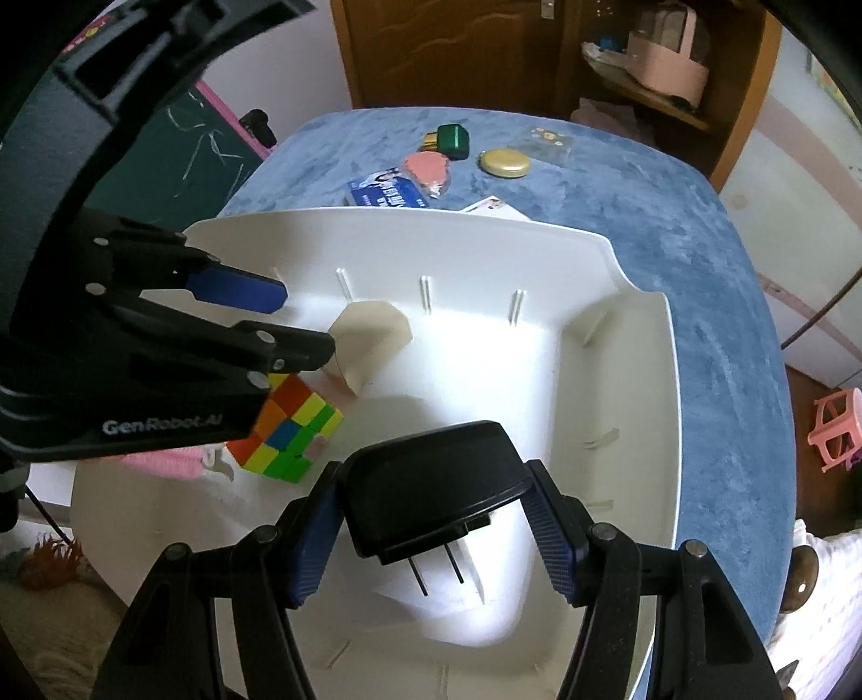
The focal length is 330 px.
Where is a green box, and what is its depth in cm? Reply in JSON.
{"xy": [450, 140], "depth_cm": 28.5}
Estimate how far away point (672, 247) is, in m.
0.250
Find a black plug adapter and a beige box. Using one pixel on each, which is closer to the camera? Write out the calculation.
Black plug adapter: pixel (431, 485), depth ≈ 9.4 cm
Beige box: pixel (369, 337), depth ≈ 19.6 cm
Compare the depths: 9.4 < 19.6
Answer: black plug adapter
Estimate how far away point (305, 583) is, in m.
0.065
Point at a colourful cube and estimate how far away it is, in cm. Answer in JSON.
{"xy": [286, 431], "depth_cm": 15.6}
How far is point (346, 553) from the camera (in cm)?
17.1
